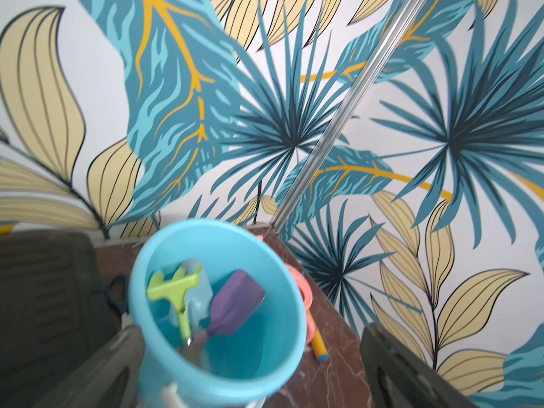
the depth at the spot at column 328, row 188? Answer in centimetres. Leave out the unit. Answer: 73.0
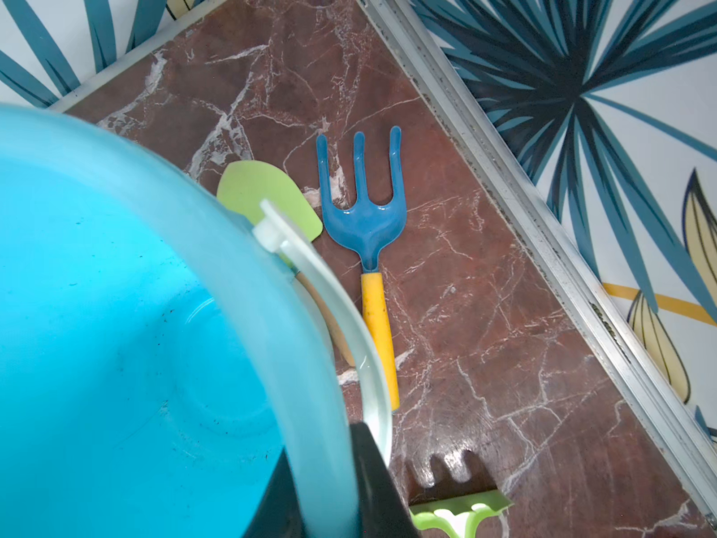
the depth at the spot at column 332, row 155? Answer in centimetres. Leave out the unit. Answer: 27.0
